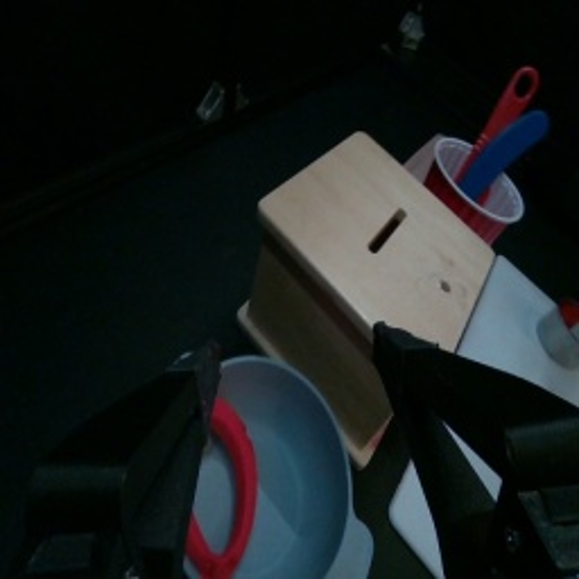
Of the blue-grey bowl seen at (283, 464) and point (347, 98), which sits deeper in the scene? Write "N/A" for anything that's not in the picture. point (347, 98)
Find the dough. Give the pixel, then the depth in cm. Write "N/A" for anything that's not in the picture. N/A
